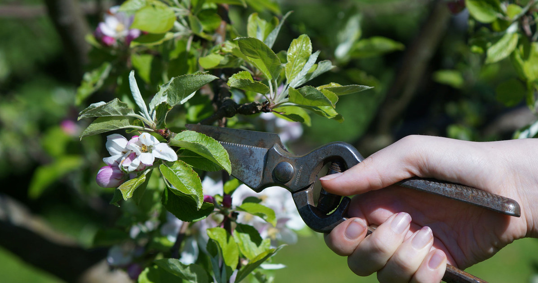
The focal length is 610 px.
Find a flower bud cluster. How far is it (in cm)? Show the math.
Location: (131, 157)
Edges: (95, 177), (165, 143)
Size in pixels = sqrt((165 - 95)^2 + (177 - 143)^2) = 78 px
Actual size ≈ 4.8 cm
Depth = focal length * actual size / size in pixels = 610 * 4.8 / 78 = 37.5 cm
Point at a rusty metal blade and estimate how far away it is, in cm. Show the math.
Location: (239, 136)
Edges: (185, 126), (285, 147)
Size in pixels = sqrt((285 - 185)^2 + (147 - 126)^2) = 102 px
Actual size ≈ 7.1 cm
Depth = focal length * actual size / size in pixels = 610 * 7.1 / 102 = 42.5 cm
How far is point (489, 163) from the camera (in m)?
0.446
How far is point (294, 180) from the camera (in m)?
0.424
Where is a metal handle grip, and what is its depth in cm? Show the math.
Location: (465, 195)
Edges: (397, 183), (520, 209)
Size in pixels = sqrt((520 - 397)^2 + (209 - 183)^2) = 126 px
Actual size ≈ 8.3 cm
Depth = focal length * actual size / size in pixels = 610 * 8.3 / 126 = 40.2 cm
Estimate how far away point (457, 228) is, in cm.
48.4
